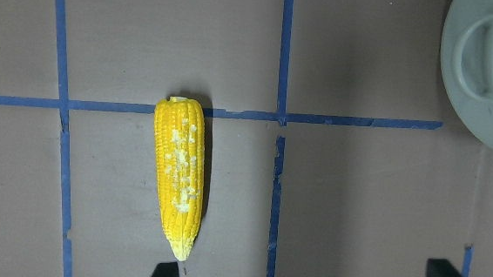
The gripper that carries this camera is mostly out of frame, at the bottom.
Operator: How does the arm need to move the fingertips, in the gripper frame, to reach the corn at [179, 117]? [cm]
Robot: 10.2 centimetres to the left, 3.8 centimetres up, 24.5 centimetres forward
